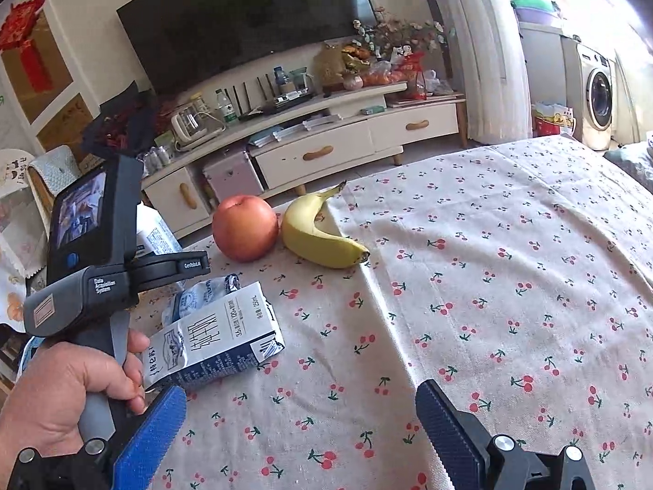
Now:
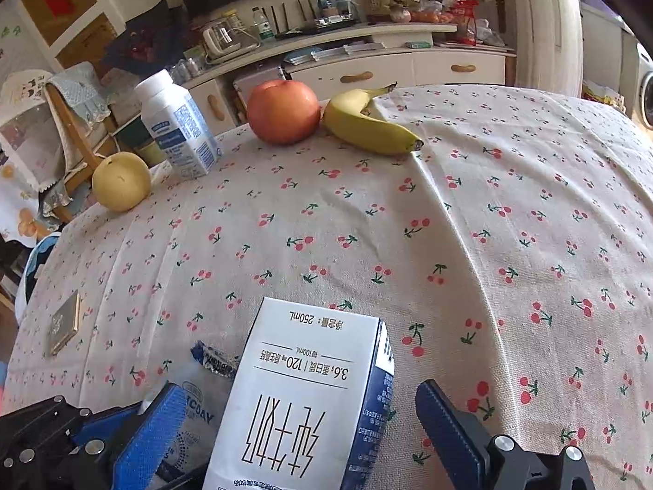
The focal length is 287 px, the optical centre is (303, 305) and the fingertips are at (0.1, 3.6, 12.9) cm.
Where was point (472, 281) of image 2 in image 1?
[411, 391]
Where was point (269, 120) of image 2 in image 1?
[232, 240]
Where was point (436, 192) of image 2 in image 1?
[380, 305]
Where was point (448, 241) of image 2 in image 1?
[391, 355]
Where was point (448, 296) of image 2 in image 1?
[392, 405]
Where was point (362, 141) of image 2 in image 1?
[316, 257]
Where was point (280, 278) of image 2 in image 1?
[254, 400]
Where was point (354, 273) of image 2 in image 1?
[314, 393]
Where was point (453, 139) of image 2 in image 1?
[399, 237]
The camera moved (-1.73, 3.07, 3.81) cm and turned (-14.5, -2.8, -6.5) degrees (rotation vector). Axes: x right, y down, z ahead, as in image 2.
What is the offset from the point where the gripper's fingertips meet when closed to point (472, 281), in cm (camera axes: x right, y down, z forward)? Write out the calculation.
In image 1: (411, 391)
Lens distortion: too large to triangulate
Depth ≈ 12.9 cm
Right of the camera ≈ 8.7 cm
Down from the camera ≈ -1.2 cm
From the fingertips = (right, down, depth) - fingertips = (8.7, -1.2, 12.9) - (0.1, 3.6, 12.9) = (8.6, -4.8, 0.0) cm
If I closed now, would that point be between the fingertips? no
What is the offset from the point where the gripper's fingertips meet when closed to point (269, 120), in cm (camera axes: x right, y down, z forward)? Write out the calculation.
In image 1: (232, 240)
Lens distortion: too large to triangulate
Depth ≈ 23.4 cm
Right of the camera ≈ -3.3 cm
Down from the camera ≈ -17.9 cm
From the fingertips = (right, down, depth) - fingertips = (-3.3, -17.9, 23.4) - (0.1, 3.6, 12.9) = (-3.4, -21.5, 10.5) cm
If I closed now, would that point be between the fingertips? no
